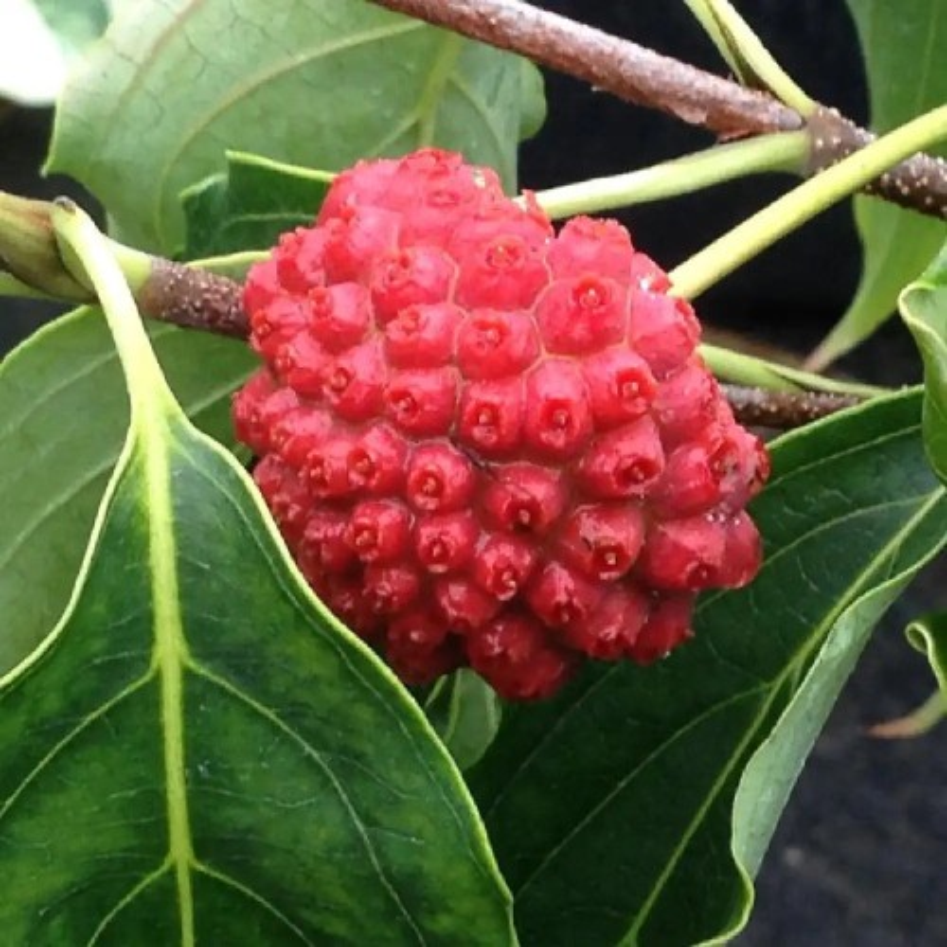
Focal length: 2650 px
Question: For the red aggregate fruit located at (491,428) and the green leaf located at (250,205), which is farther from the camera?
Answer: The green leaf.

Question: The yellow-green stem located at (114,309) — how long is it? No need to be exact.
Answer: Approx. 10 mm.

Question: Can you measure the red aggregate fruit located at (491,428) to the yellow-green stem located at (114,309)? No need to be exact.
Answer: Approx. 18 mm.

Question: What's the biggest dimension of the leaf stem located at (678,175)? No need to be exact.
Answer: Approx. 13 mm.

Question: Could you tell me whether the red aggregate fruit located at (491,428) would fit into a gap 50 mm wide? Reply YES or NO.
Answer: YES.

